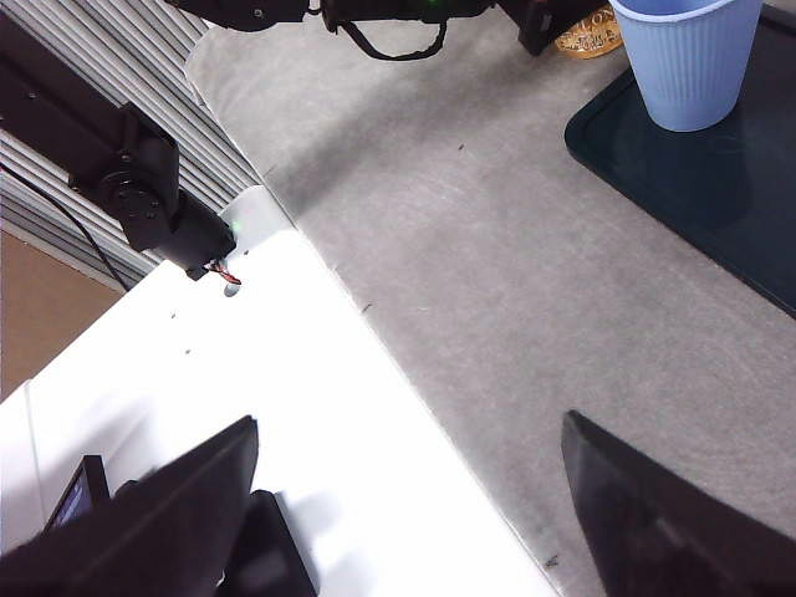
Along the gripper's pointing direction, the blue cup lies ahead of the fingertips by 23.0 cm.
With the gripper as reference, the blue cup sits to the right.
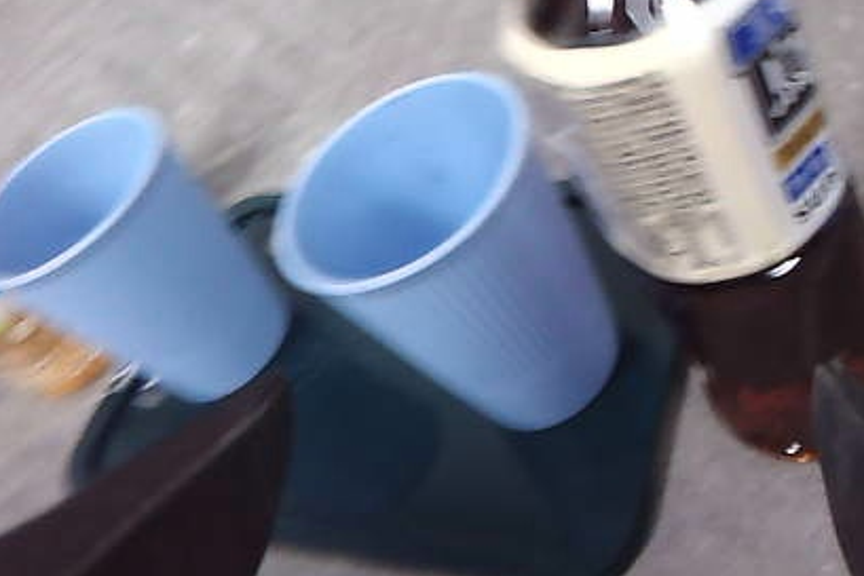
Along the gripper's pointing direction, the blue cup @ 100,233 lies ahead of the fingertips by 19.8 cm.
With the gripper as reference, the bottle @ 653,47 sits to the right.
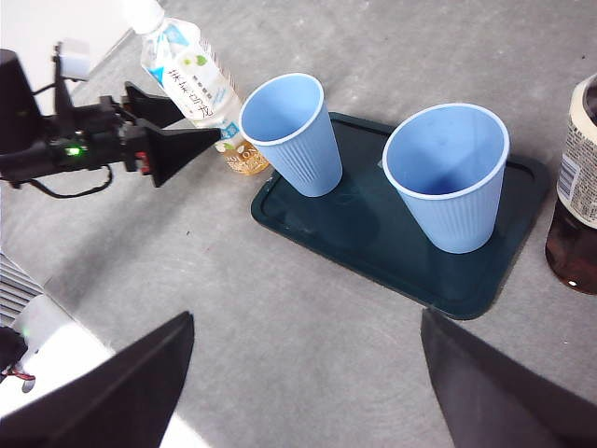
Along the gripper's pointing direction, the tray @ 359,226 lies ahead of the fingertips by 28.0 cm.
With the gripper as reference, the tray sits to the right.
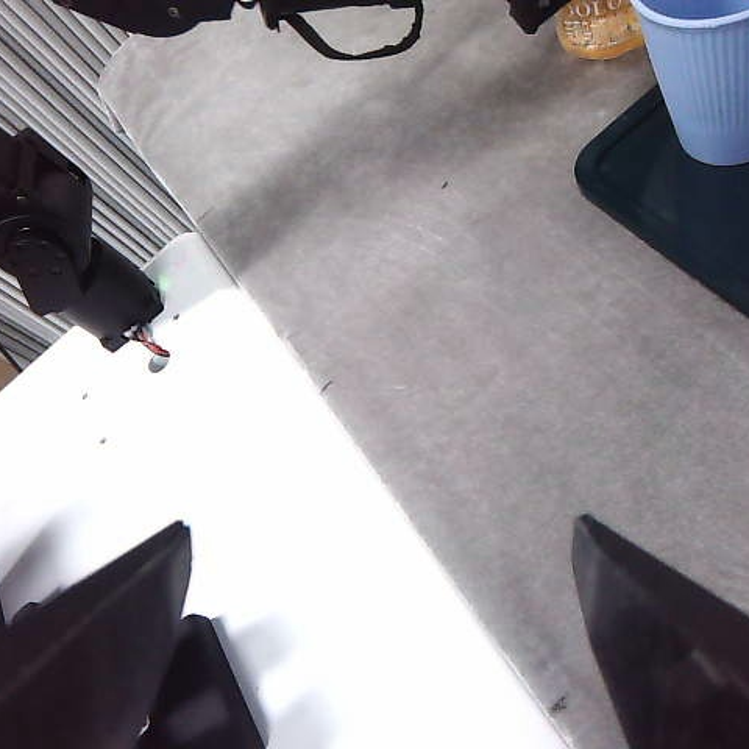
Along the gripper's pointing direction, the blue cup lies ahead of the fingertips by 23.1 cm.
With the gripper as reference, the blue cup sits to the right.
